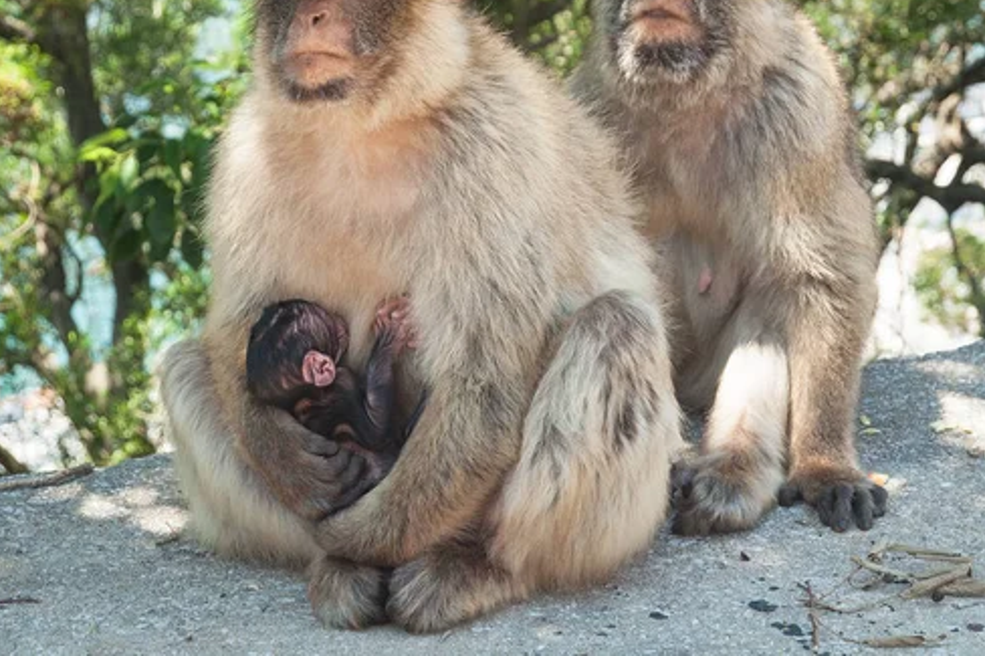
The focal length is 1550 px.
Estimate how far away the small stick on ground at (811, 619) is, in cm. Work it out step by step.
Opposite edges: (806, 580), (816, 650)
True size ≈ 17.1 cm
Apparent size = √((816 − 806)² + (650 − 580)²) = 71 px
Depth = focal length × true size / apparent size = 1550 × 17.1 / 71 = 373.3 cm
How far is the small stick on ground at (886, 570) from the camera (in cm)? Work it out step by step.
Opposite edges: (852, 560), (912, 581)
True size ≈ 16.3 cm
Apparent size = √((912 − 852)² + (581 − 560)²) = 64 px
Depth = focal length × true size / apparent size = 1550 × 16.3 / 64 = 394.8 cm
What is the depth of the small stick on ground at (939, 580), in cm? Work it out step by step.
Opposite edges: (905, 592), (972, 573)
True size ≈ 17.3 cm
Apparent size = √((972 − 905)² + (592 − 573)²) = 70 px
Depth = focal length × true size / apparent size = 1550 × 17.3 / 70 = 383.1 cm
